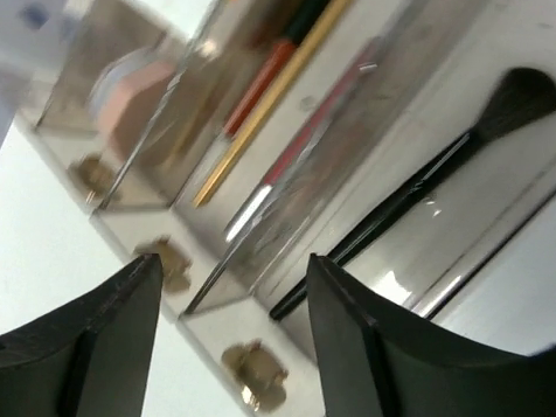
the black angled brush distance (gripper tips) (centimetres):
14
